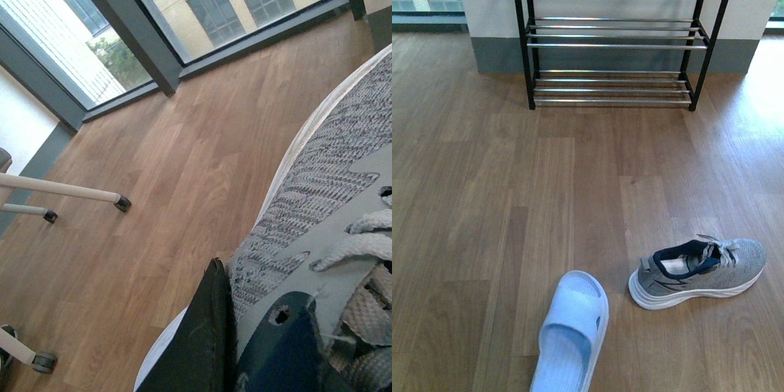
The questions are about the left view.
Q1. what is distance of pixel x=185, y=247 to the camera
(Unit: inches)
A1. Roughly 32.9 in.

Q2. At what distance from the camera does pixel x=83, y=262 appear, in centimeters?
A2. Roughly 107.2 cm.

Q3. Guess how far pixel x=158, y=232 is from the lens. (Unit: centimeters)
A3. Roughly 94.2 cm.

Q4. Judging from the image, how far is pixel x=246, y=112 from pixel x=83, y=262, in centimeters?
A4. Roughly 72.5 cm.

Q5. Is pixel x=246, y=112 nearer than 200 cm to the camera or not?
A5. Yes.

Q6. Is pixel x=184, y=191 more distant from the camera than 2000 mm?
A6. No.

